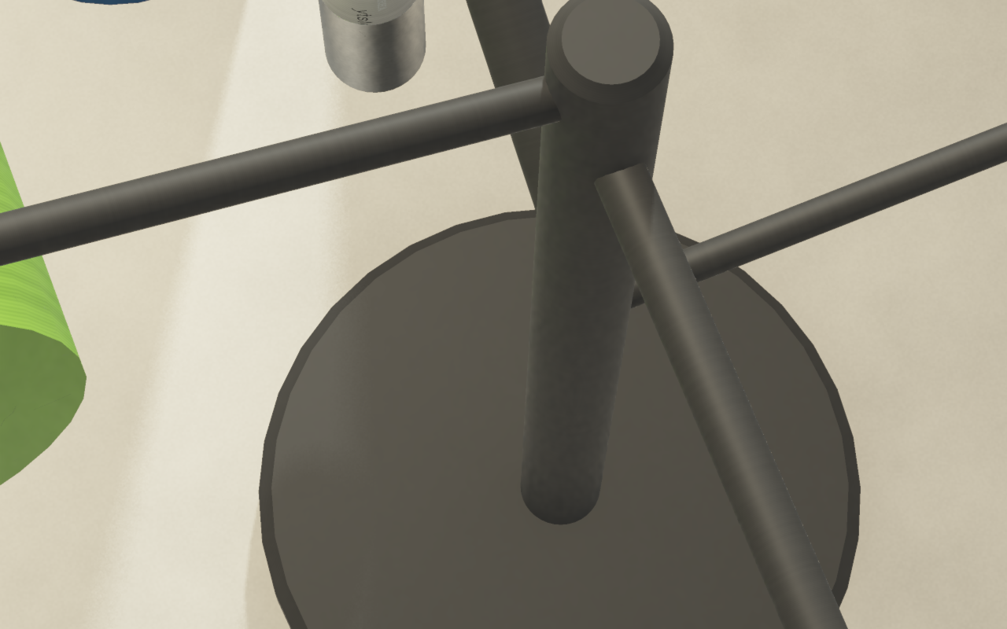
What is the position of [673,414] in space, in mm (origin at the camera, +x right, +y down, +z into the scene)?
(37, 22, 586)

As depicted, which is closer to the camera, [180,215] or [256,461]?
[180,215]

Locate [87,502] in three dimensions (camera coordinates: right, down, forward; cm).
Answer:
(-9.1, 4.1, 59.3)

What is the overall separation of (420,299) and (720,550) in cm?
8.6

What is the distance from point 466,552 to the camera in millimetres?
576

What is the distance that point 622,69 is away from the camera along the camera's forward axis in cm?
36.0

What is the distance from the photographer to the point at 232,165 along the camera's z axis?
356 mm

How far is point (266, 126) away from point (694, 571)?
5.67 inches

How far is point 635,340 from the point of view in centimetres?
59.1

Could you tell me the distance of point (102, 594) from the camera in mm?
587

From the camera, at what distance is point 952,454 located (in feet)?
1.963

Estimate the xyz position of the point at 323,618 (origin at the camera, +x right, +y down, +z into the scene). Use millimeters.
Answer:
(-38, 64, 571)

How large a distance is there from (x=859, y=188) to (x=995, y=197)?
16.0 centimetres

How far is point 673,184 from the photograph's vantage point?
618 millimetres

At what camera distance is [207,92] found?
62.4 centimetres

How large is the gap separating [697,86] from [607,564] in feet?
0.392

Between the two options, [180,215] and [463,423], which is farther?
[463,423]

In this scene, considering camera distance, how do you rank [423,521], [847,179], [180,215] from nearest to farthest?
1. [180,215]
2. [423,521]
3. [847,179]

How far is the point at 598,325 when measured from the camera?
0.451 metres

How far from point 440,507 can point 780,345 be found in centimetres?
8.3

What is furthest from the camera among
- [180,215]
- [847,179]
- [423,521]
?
[847,179]

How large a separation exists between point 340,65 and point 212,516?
10.8cm

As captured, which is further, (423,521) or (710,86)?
(710,86)
